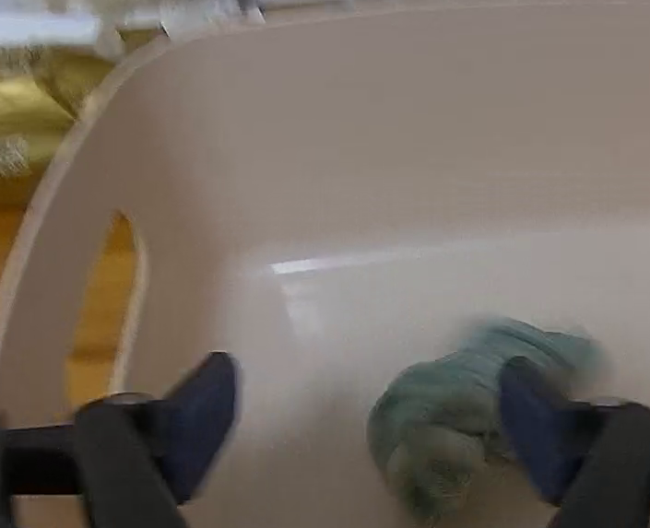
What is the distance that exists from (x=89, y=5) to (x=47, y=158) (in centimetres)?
10.5

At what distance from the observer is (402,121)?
0.848 feet

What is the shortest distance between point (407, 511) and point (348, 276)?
11.0cm

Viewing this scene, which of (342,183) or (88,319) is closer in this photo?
(342,183)

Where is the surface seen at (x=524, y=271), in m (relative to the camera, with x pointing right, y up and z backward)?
(0.085, -0.004, -0.286)

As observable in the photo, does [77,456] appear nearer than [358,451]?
Yes

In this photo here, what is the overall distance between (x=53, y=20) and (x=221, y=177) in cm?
13.2

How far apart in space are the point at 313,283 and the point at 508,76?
0.386 feet

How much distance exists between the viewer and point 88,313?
30.5 cm

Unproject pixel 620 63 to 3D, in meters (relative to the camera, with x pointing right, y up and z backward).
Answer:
(0.113, 0.076, -0.239)

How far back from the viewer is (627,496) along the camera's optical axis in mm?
72

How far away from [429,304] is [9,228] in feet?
0.76

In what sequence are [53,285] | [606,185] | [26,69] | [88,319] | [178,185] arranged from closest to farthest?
1. [53,285]
2. [178,185]
3. [606,185]
4. [88,319]
5. [26,69]

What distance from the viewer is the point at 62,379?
16.6cm

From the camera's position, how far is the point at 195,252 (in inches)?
10.73

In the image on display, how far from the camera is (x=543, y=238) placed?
11.61 inches

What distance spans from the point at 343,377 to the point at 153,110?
0.399ft

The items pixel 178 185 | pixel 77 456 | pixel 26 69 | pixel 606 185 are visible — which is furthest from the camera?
pixel 26 69

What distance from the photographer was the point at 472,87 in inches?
9.79

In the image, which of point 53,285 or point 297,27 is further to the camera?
point 297,27

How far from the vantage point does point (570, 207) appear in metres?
0.29

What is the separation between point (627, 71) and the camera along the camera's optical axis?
242mm

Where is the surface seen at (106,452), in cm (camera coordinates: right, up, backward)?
(-2.9, -2.5, -8.6)
